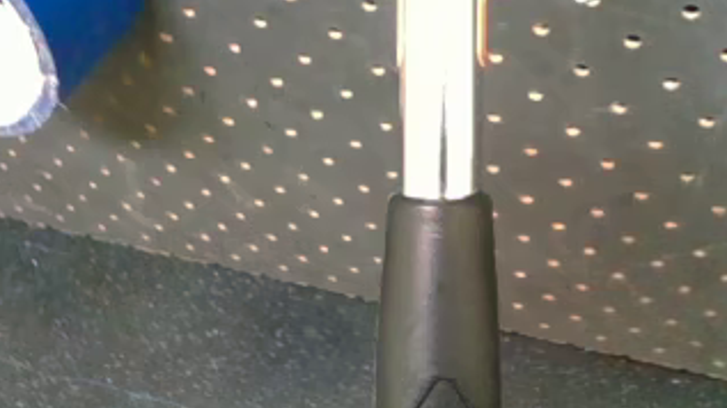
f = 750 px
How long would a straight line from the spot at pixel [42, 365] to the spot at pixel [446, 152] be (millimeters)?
Approx. 357 mm
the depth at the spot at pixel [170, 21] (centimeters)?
Approx. 26.0 cm
